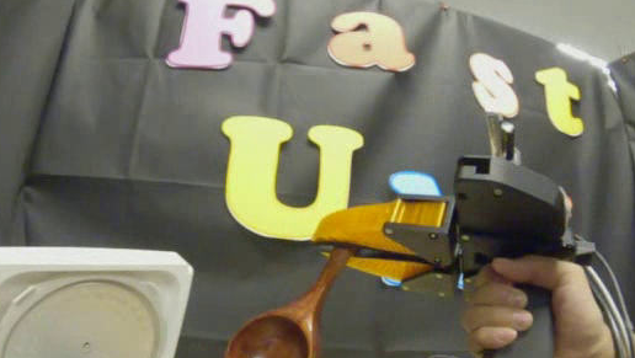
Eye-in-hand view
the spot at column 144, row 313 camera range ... 39.9 centimeters.
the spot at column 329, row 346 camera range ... 93.6 centimeters.
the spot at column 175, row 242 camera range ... 93.3 centimeters.
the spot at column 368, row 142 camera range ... 110.2 centimeters.
